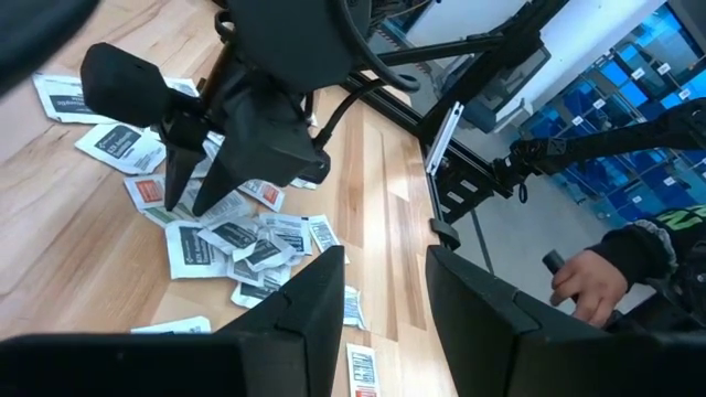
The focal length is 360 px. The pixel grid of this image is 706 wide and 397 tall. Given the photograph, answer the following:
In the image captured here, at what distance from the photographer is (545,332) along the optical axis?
58 mm

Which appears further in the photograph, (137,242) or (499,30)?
(499,30)

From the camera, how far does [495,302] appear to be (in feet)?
0.225

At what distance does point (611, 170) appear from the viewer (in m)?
4.579

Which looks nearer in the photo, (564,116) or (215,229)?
(215,229)

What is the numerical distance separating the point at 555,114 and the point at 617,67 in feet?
2.348

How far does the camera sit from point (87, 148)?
287 mm

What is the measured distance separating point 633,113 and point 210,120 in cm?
477.6

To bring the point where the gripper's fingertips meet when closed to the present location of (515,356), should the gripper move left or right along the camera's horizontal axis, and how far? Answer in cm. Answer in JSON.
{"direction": "right", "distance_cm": 1.7}

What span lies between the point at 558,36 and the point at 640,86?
103.8 cm

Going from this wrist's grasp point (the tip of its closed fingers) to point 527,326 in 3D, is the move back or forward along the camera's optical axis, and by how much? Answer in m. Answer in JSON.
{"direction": "back", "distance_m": 0.050}

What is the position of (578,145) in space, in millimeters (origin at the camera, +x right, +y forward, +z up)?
(445, 707, 113)

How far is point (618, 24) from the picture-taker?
355.2 centimetres

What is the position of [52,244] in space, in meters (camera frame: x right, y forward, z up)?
(-0.198, 0.231, -0.028)

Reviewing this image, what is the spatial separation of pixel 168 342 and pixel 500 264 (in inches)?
103.89

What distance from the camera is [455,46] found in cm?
60.2

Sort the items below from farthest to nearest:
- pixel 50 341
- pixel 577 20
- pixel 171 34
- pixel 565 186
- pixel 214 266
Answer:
pixel 565 186 > pixel 577 20 > pixel 171 34 > pixel 214 266 > pixel 50 341

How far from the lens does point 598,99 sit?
152.84 inches

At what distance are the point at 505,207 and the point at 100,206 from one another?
328.8cm

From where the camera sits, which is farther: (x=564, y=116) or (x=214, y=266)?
(x=564, y=116)

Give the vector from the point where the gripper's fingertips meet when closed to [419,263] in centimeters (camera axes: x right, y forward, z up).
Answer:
(7.4, 35.9, -6.1)

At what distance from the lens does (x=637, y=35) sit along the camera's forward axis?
3.660 meters

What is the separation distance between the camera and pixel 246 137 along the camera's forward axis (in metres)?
0.210

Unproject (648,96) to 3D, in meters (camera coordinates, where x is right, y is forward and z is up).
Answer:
(3.099, 3.738, 1.115)

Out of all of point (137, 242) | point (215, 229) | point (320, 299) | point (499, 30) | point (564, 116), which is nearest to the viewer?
point (320, 299)

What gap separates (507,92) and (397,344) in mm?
3214

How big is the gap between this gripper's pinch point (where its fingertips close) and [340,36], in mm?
120
